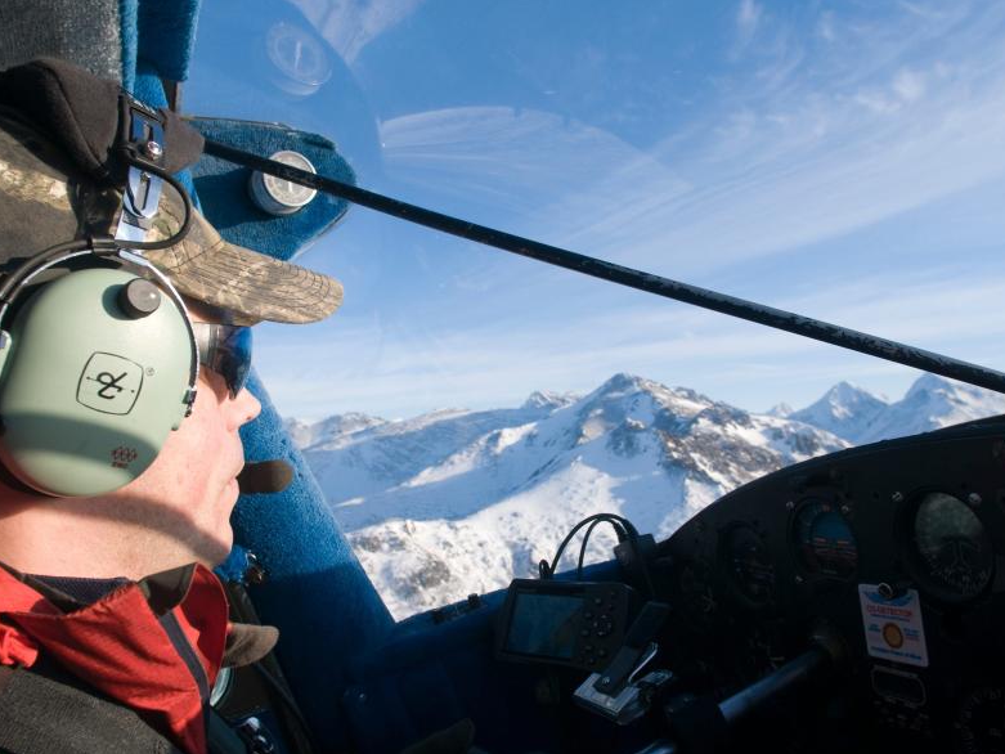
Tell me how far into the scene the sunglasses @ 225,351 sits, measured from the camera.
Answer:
0.462 m.
